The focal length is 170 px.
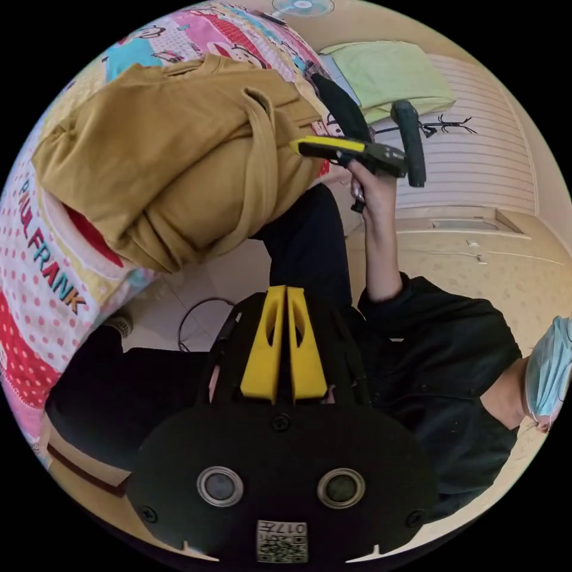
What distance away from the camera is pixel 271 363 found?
7.2 cm

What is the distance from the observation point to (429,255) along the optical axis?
0.919m

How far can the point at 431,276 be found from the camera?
0.783 meters

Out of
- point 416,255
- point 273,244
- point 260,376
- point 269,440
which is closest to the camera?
point 269,440

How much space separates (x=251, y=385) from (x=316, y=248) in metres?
0.344

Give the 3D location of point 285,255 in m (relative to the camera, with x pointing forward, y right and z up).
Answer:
(0.383, -0.006, 0.083)

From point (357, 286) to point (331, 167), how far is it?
28.70 inches

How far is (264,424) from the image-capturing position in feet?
0.147

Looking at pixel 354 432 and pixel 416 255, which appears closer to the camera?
pixel 354 432

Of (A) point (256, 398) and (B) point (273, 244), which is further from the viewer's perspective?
(B) point (273, 244)

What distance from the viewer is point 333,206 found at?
0.395 m

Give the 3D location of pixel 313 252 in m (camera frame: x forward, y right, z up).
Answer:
(0.367, 0.057, 0.086)

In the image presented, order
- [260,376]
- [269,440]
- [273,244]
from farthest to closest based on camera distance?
[273,244] > [260,376] > [269,440]

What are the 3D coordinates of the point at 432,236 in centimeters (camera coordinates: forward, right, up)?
(106.7, 122.8, 46.8)

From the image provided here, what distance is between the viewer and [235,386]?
6.1 centimetres

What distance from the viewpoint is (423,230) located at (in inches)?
47.98

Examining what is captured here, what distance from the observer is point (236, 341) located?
8.1 centimetres

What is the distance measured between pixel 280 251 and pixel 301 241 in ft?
0.175

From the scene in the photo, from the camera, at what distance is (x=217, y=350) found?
75 millimetres

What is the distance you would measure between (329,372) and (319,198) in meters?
0.414

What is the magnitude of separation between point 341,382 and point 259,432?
3.9cm

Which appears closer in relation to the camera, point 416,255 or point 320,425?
point 320,425
